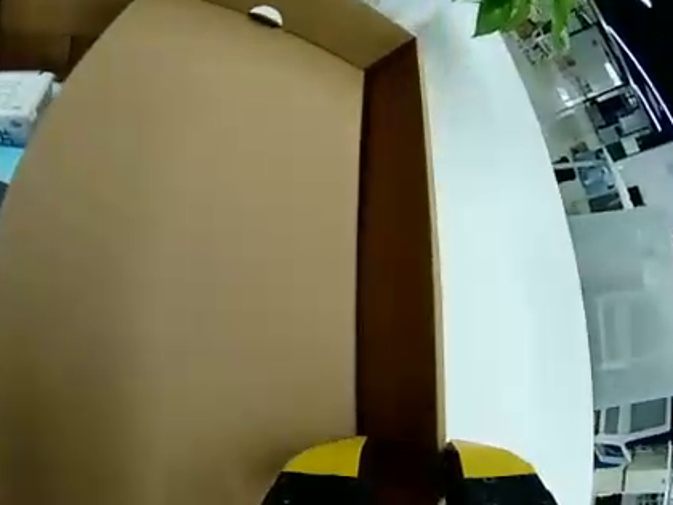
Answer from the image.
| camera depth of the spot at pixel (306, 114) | 0.178 meters |
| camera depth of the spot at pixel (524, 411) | 0.332 meters |
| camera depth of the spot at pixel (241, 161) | 0.150 meters |
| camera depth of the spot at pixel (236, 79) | 0.160 meters |
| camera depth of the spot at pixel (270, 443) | 0.117 meters |
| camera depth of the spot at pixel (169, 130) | 0.134 meters |
